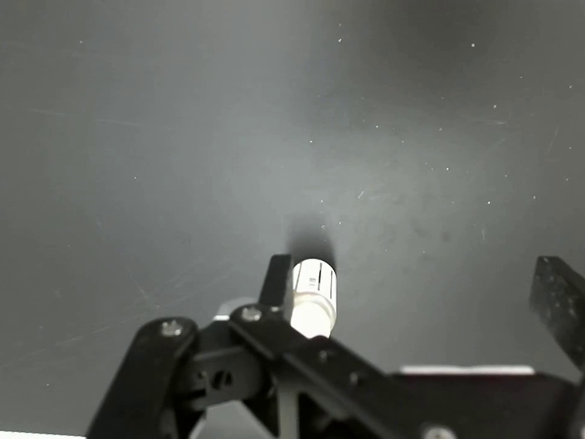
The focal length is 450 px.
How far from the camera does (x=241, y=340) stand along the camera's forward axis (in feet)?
0.360

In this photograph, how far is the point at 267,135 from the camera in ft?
1.447

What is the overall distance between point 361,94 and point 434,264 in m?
0.194

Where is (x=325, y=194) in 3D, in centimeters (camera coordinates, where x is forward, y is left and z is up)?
(45.4, -3.4, 2.6)

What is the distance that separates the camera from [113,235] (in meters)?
0.491

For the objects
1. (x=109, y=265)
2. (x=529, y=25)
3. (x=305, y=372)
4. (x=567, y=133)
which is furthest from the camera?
(x=109, y=265)

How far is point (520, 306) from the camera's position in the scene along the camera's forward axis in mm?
474

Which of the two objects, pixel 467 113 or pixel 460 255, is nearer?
pixel 467 113

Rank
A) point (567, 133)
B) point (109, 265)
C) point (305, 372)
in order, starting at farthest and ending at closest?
point (109, 265), point (567, 133), point (305, 372)

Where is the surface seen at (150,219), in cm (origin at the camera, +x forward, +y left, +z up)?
(48.1, 14.6, 0.0)

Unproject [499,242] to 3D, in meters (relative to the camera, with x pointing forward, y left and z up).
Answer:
(0.453, -0.218, -0.025)

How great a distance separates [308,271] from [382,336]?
5.30 inches

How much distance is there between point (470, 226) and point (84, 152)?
0.398 metres

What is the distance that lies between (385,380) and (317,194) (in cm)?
37.5

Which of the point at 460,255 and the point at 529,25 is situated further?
the point at 460,255

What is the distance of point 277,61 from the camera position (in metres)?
0.419

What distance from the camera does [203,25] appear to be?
0.416 meters

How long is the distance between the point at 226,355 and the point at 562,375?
0.547 meters

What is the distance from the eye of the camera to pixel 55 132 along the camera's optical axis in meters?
0.463

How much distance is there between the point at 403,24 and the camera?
0.397 meters

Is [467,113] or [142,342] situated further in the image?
[467,113]

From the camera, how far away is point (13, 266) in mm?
516

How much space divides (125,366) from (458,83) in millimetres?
398
